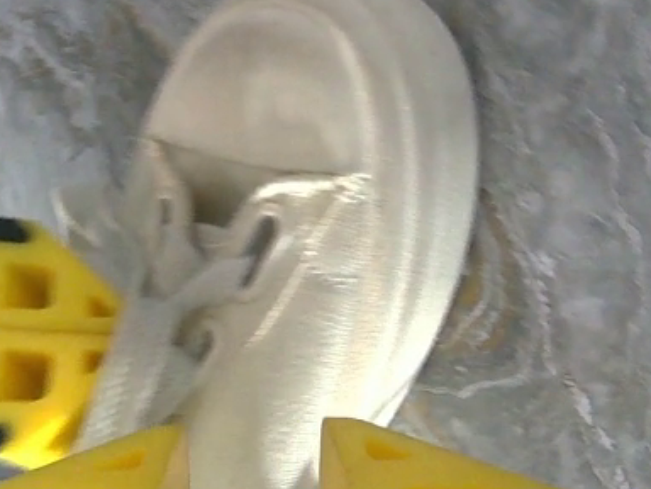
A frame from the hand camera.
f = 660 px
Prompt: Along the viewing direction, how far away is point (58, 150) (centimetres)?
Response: ~27.3 cm

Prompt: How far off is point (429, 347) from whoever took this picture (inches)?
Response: ~7.1 in

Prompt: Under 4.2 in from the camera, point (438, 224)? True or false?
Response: False

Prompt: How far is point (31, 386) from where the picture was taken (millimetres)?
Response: ~136 mm

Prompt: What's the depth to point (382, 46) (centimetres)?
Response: ~14.6 cm

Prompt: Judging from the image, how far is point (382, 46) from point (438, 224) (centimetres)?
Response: ~4.3 cm

